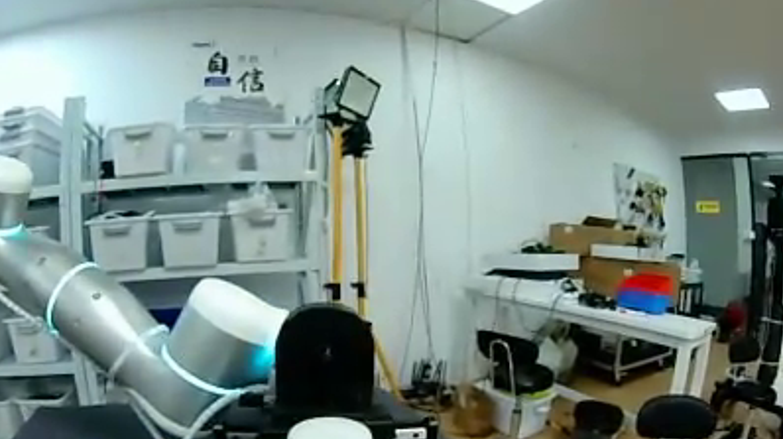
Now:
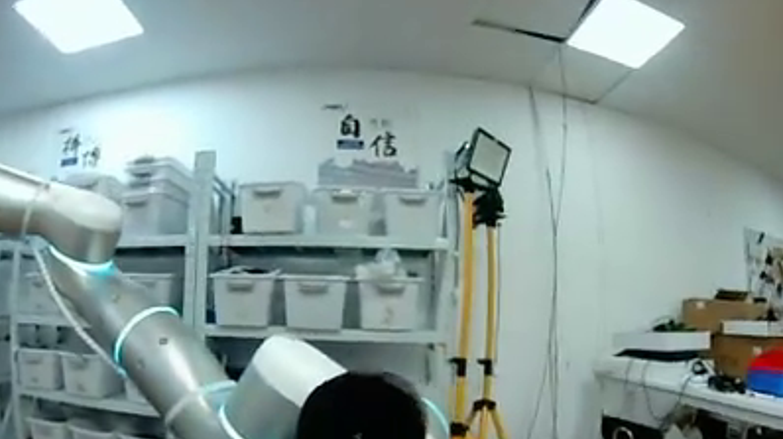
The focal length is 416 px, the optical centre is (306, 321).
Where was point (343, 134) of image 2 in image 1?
[210, 72]
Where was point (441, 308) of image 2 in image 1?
[311, 236]
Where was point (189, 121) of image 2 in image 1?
[56, 66]
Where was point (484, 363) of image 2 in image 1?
[357, 286]
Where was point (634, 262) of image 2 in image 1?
[500, 189]
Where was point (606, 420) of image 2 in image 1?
[481, 334]
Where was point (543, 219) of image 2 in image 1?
[410, 149]
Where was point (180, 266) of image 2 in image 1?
[54, 217]
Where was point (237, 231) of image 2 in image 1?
[107, 175]
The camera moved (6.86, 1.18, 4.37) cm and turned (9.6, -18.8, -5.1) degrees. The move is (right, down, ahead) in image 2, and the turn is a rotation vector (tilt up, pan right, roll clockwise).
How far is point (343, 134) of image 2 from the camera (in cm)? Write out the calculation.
Match in image 1: (210, 72)
Lens distortion: too large to triangulate
Estimated depth ≈ 221.1 cm
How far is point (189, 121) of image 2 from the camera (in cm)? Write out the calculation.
Match in image 1: (56, 66)
Lens distortion: too large to triangulate
Estimated depth ≈ 229.5 cm
